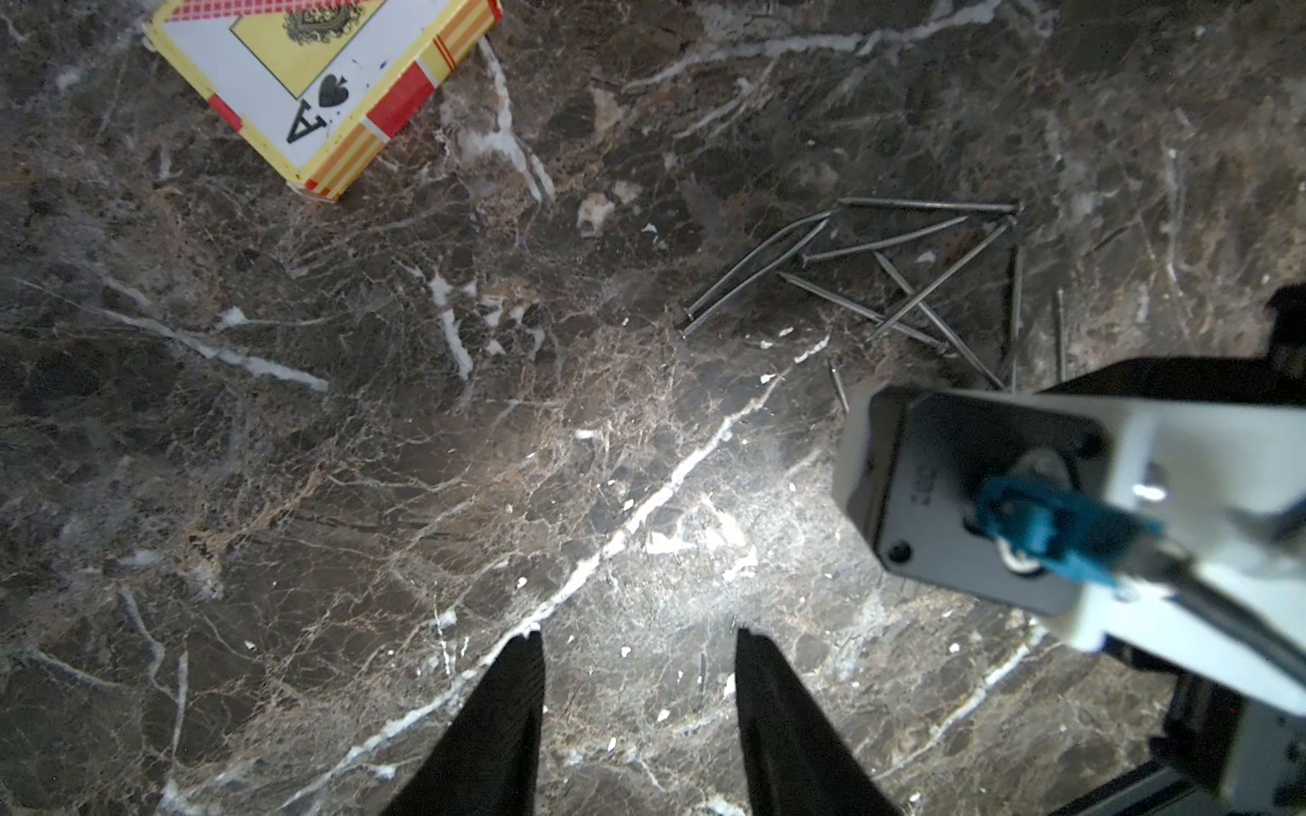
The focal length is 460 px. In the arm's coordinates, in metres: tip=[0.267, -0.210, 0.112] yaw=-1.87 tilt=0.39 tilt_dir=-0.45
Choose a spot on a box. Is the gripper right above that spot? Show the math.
Box: pixel (315, 75)
Going straight down, the gripper lands at: (627, 505)
Gap right in the image ~ -0.102 m
Gap up in the image ~ 0.145 m
Image right, in the arm's axes = (cos(yaw), sin(yaw)) = (cos(-1.87), sin(-1.87)) = (-0.295, -0.956)
Image up, in the arm's axes = (-sin(yaw), cos(yaw)) = (0.956, -0.295)
Move = gap right * image right + gap up * image up = -0.102 * (-0.295, -0.956) + 0.145 * (0.956, -0.295) = (0.169, 0.055) m
Goal = tip + move = (0.267, -0.210) + (0.169, 0.055) = (0.436, -0.155) m
Distance to move = sqrt(0.169**2 + 0.055**2) = 0.178 m
Lined up (within 0.02 m)? 0.178 >= 0.02, so no
